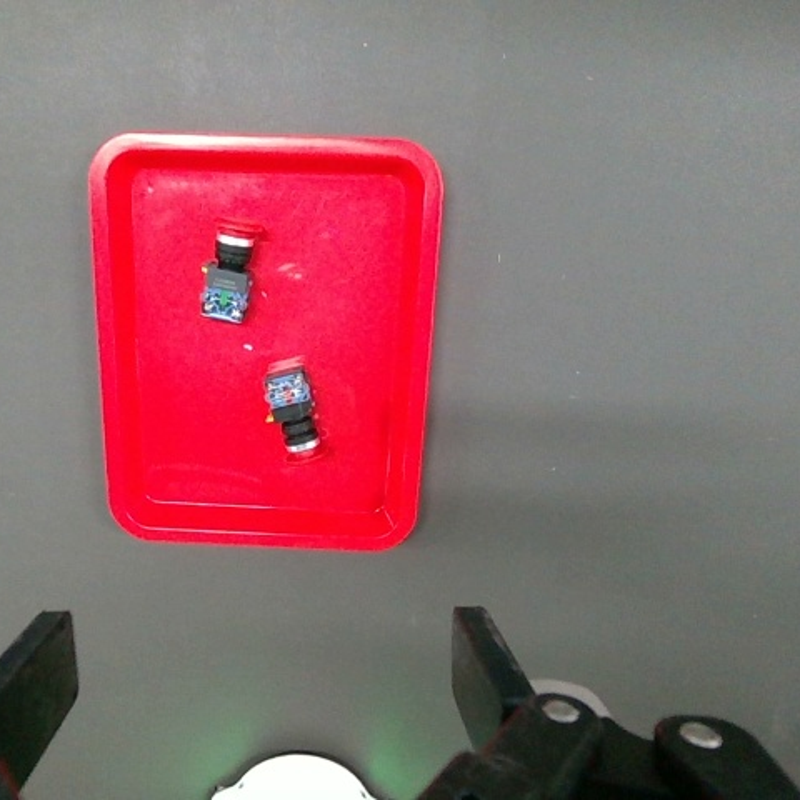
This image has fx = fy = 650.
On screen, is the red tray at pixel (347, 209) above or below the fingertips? Above
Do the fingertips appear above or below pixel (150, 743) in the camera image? Above
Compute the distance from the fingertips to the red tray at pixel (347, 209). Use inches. Roughly 16.0in
